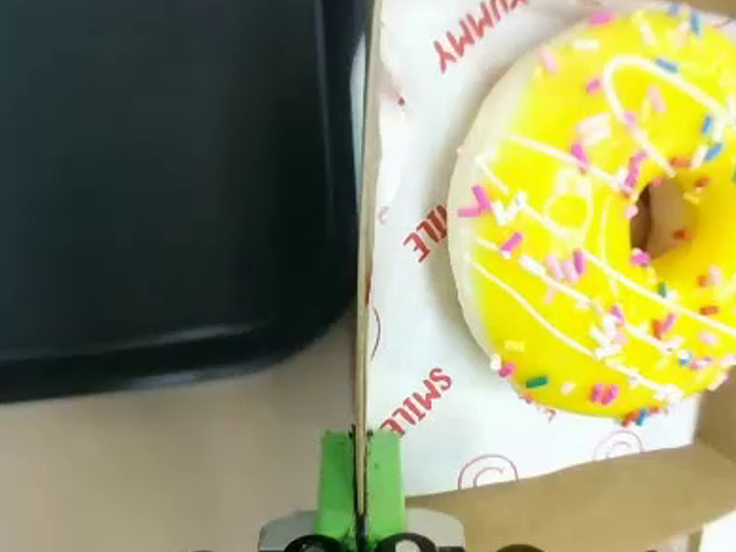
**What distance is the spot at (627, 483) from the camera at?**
Close to 0.169 m.

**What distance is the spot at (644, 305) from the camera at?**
Close to 0.123 m.

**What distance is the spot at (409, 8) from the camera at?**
Close to 0.128 m.

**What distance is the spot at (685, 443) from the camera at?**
Close to 0.181 m.

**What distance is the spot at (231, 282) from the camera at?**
Close to 0.261 m.

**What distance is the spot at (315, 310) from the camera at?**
Close to 0.267 m.

